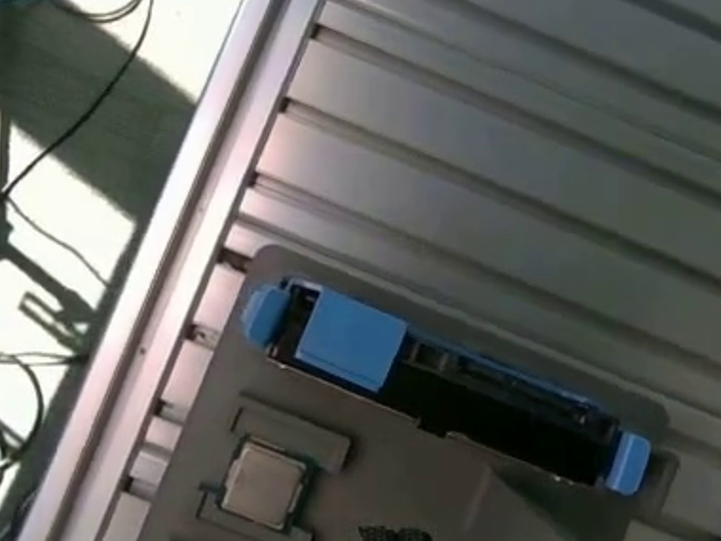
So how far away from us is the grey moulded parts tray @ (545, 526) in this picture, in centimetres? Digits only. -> 27.1
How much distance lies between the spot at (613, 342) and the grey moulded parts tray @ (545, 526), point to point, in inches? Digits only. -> 5.2
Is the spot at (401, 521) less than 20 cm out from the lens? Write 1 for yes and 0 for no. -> 0
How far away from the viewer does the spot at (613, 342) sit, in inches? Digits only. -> 14.8
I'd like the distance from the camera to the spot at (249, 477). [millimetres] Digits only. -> 343
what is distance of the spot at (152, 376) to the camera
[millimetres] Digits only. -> 361
